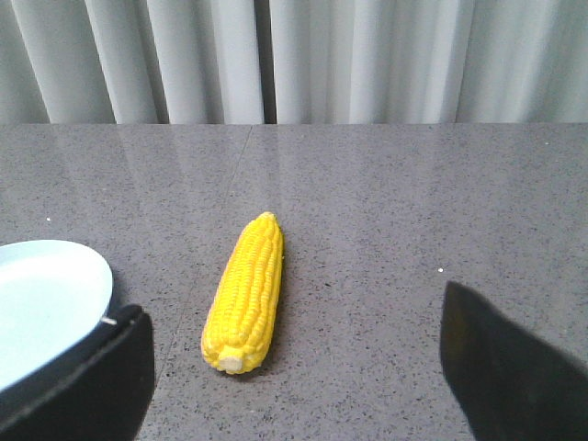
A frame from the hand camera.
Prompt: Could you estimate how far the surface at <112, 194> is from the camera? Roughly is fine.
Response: 0.55 m

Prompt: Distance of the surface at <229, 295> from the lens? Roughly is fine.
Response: 0.34 m

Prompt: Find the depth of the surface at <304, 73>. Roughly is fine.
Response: 0.68 m

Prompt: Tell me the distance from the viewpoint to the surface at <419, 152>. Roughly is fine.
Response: 0.62 m

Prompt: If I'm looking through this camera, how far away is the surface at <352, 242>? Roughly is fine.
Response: 0.46 m

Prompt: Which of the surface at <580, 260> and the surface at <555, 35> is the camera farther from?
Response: the surface at <555, 35>

